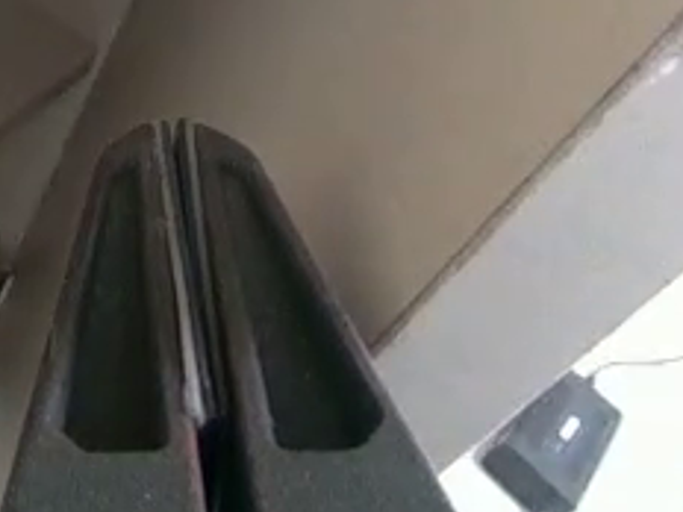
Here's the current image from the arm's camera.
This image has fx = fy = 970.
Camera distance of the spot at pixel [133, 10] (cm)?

Roughly 43.8 cm.

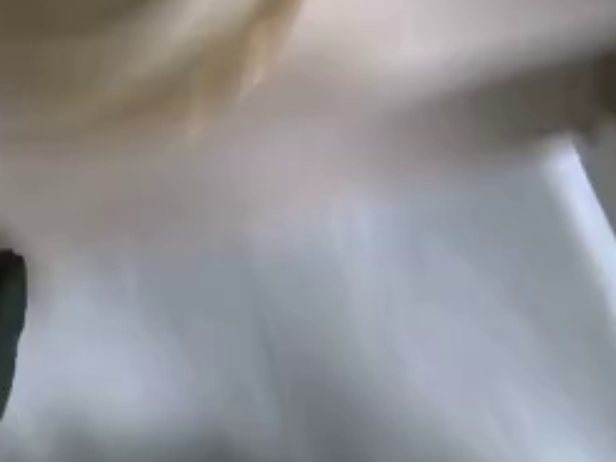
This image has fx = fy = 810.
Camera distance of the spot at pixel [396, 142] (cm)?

Roughly 54.0 cm.

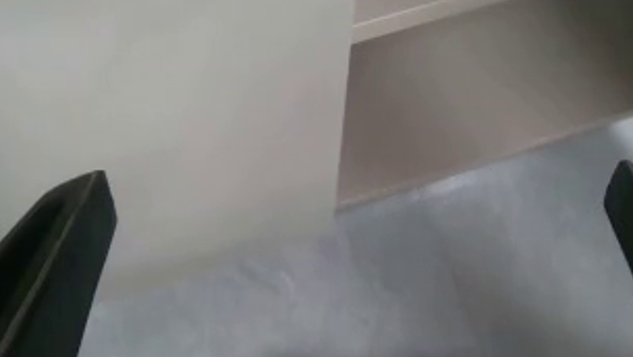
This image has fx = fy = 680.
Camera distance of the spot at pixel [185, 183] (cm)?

Roughly 41.9 cm.

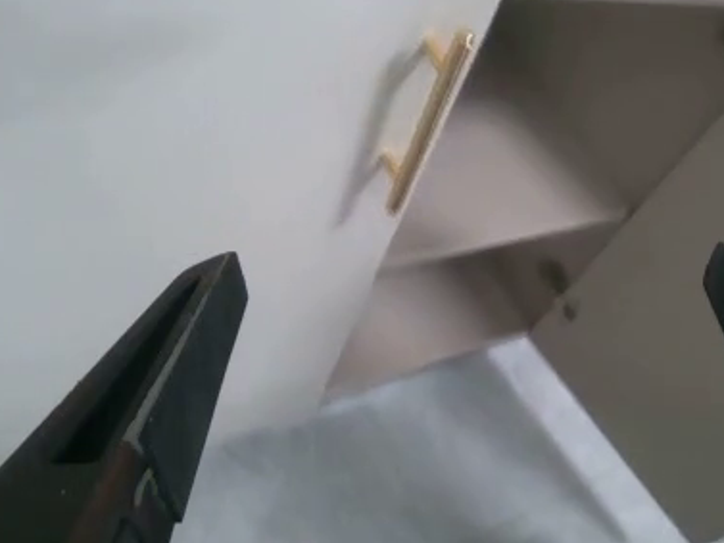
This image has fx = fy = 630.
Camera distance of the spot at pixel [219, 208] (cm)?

Roughly 38.5 cm.

